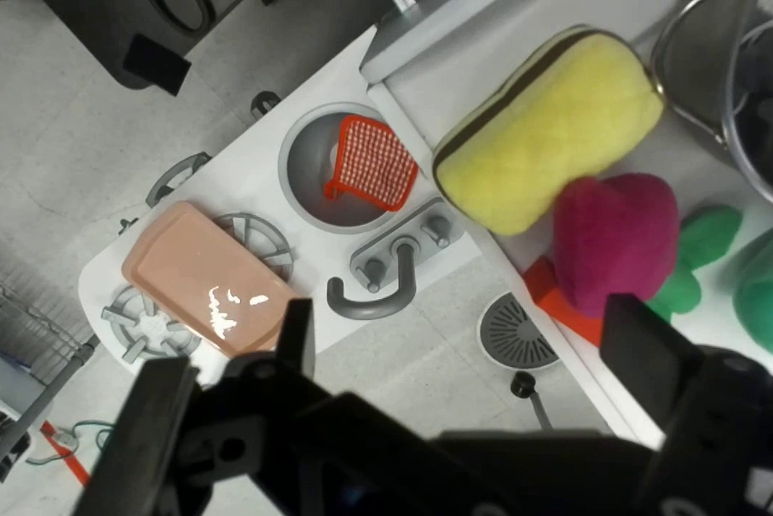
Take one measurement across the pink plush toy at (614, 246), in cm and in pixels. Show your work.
Physical size ≈ 4.9 cm
Endpoints: (552, 253), (678, 240)
Size in pixels = √((678 - 552)² + (253 - 240)²) = 127 px
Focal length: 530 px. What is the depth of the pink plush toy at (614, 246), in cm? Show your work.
Distance from the camera = focal length · physical size / size in pixels = 530 · 4.9 / 127 = 20.4 cm
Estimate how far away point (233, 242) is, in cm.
67.4
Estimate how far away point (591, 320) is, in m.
0.244
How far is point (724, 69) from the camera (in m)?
0.174
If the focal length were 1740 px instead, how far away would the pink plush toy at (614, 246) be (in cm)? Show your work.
Distance from the camera = focal length · physical size / size in pixels = 1740 · 4.9 / 127 = 67.1 cm
